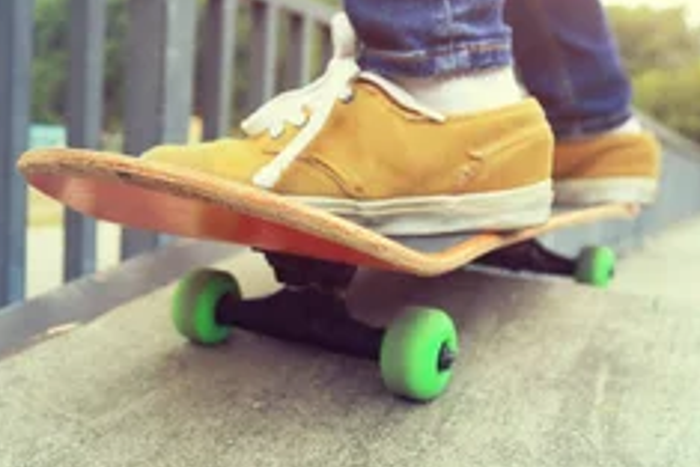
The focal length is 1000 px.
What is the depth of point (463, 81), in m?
0.71
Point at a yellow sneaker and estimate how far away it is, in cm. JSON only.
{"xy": [385, 156], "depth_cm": 69.0}
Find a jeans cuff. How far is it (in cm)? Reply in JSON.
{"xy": [439, 60], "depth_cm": 70.1}
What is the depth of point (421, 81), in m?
0.70
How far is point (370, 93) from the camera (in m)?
0.69
